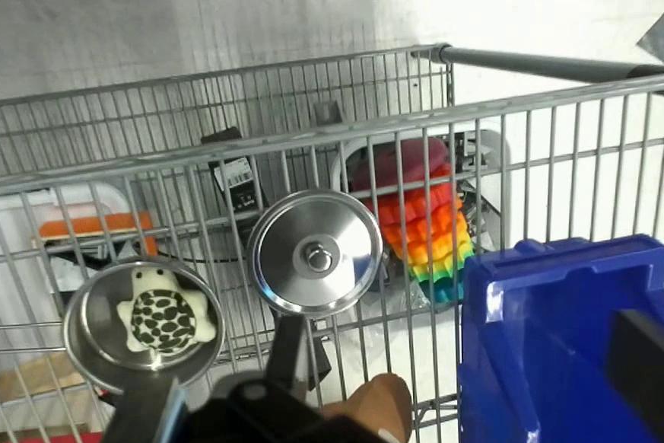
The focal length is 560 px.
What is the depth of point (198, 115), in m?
0.952
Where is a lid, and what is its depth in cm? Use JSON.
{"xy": [314, 254], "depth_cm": 40.7}
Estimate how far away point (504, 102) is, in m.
0.391
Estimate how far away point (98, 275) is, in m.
0.360
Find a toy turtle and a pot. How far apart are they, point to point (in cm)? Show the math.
Toy turtle: pixel (163, 316), depth ≈ 36.1 cm
Pot: pixel (93, 327), depth ≈ 37.2 cm
Offset across the image ≈ 5.1 cm
Depth offset = 37.2 − 36.1 = 1.1 cm
Straight-line distance = √(offset across the image² + depth offset²) = √(5.1² + 1.1²) = 5.2 cm
